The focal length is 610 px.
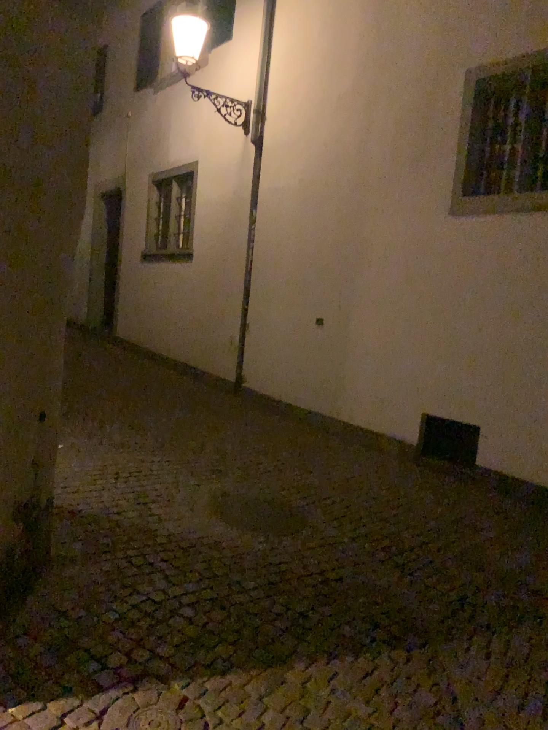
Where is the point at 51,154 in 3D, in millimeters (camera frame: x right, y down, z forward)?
(-1018, -934, 2793)

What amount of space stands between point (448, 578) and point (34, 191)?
10.2 feet

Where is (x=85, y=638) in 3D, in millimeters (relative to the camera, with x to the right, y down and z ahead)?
(-820, 1235, 2662)

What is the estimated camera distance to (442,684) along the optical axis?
2.68 metres

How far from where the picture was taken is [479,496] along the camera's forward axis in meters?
4.95

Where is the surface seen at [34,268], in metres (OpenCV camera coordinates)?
(-1.10, -0.41, 2.80)

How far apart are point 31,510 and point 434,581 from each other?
2.31 metres

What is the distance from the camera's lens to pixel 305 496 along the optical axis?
15.8 ft

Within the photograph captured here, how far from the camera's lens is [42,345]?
9.58 feet

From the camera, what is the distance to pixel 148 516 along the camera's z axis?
4.06m

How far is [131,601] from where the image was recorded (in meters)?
3.00

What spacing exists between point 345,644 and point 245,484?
6.97 feet

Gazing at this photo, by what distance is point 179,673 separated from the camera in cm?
253

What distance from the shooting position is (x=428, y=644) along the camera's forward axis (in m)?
2.97

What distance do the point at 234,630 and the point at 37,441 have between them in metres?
1.31

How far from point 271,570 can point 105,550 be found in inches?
37.8

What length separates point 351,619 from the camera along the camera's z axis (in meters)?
3.12
